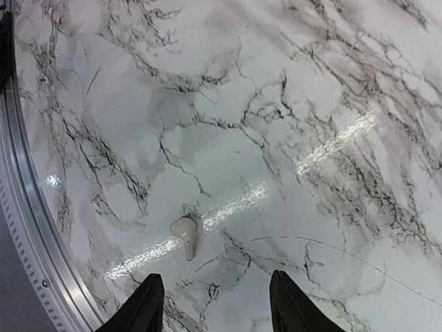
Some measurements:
Input: How far is it from the fingertips to the earbud at pixel <185, 234>? Give it in metres. Number only.
Output: 0.074
Input: How far left/right must the TCP travel to sit in line with the grey aluminium rail at pixel <20, 208>? Give it in metres. Number only. Positive means right.
Output: -0.247
